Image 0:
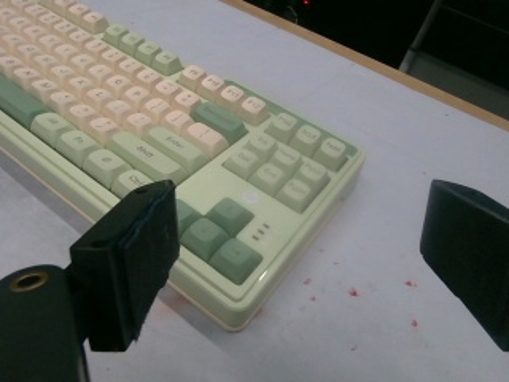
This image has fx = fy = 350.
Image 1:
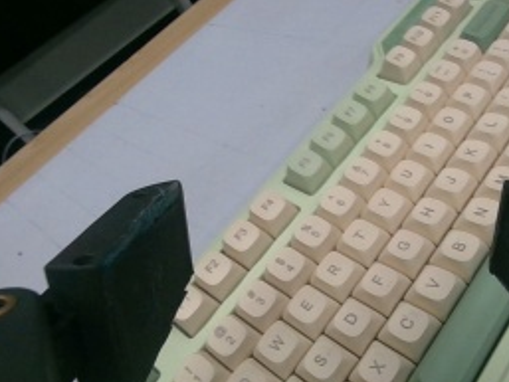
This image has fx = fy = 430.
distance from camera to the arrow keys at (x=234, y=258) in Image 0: 16 centimetres
